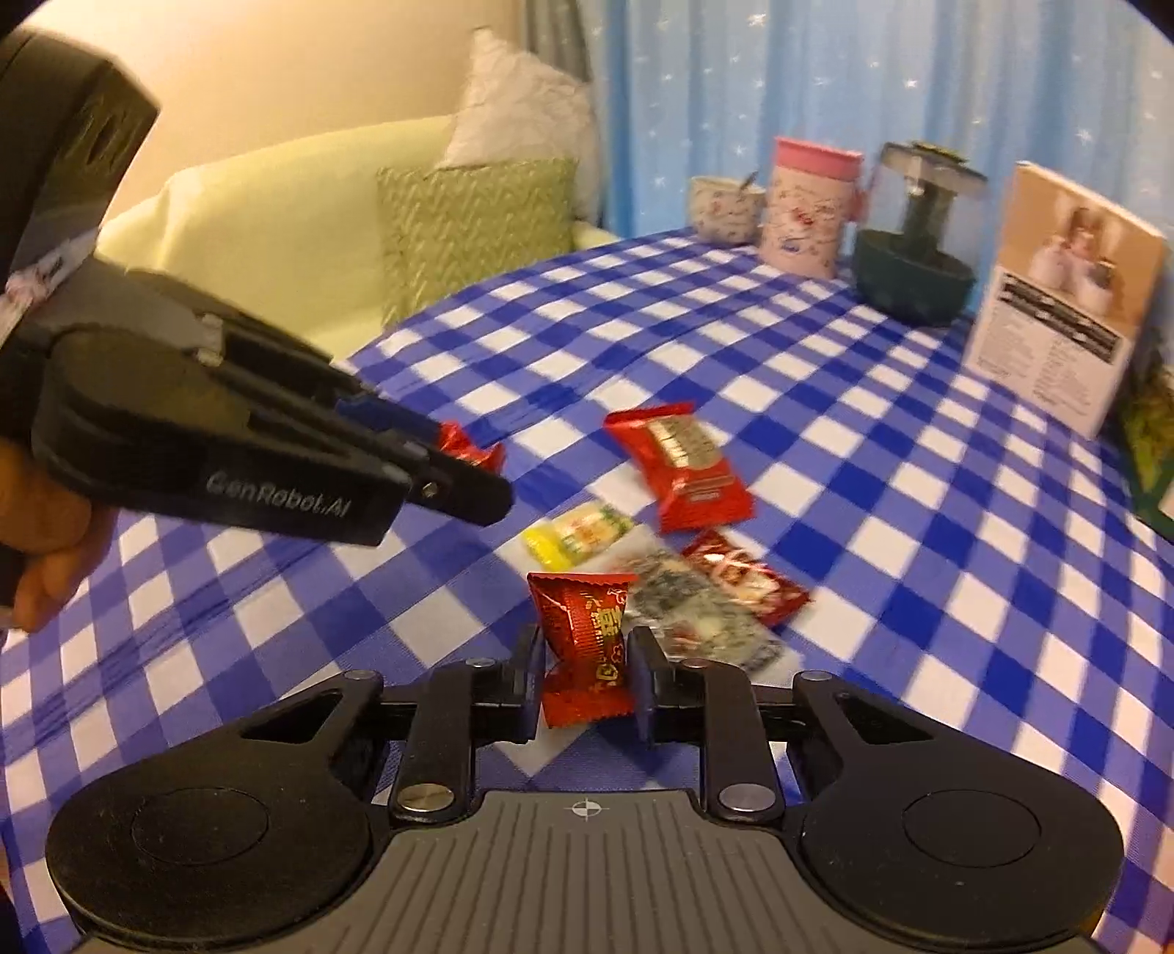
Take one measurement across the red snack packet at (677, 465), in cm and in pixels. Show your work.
Physical size ≈ 3.3 cm
Edges: (647, 482), (714, 446)
Size in the image = sqrt((714 - 647)^2 + (482 - 446)^2) = 76 px
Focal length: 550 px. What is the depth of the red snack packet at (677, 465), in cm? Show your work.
Distance = focal length * physical size / size in the image = 550 * 3.3 / 76 = 23.9 cm
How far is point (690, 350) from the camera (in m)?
0.34
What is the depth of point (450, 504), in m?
0.15
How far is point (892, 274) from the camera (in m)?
0.39
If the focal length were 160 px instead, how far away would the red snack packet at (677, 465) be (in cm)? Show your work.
Distance = focal length * physical size / size in the image = 160 * 3.3 / 76 = 6.9 cm
